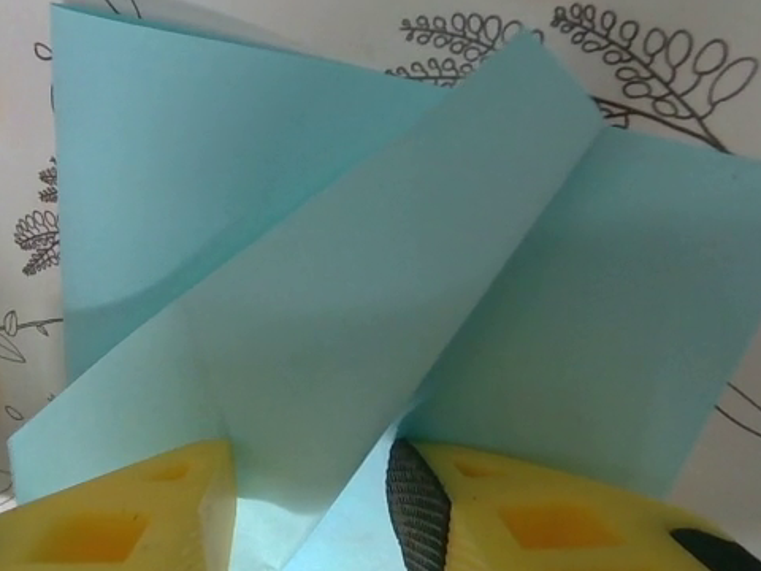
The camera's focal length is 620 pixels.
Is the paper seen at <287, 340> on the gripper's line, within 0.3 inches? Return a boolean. false
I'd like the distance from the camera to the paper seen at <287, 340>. 3.4 inches
